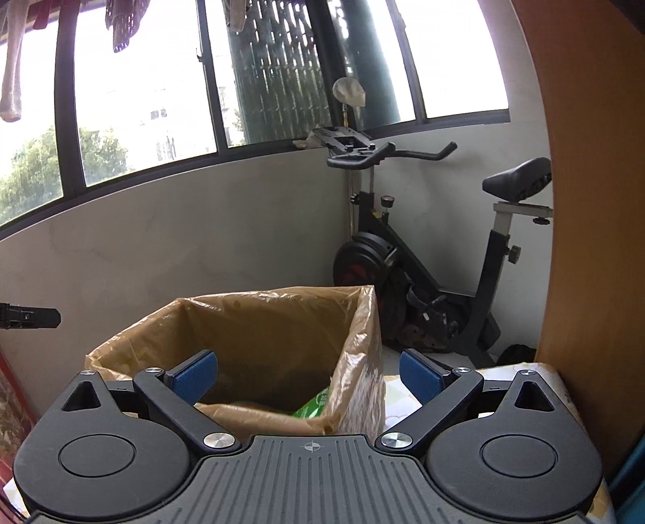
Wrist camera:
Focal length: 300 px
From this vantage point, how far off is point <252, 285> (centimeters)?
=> 142.9 centimeters
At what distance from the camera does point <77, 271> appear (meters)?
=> 0.988 meters
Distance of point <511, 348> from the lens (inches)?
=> 40.0 inches
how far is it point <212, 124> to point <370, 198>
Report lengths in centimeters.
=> 86.6 centimeters
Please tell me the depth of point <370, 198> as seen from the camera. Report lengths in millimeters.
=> 1180 millimeters
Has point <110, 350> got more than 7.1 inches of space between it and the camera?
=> yes
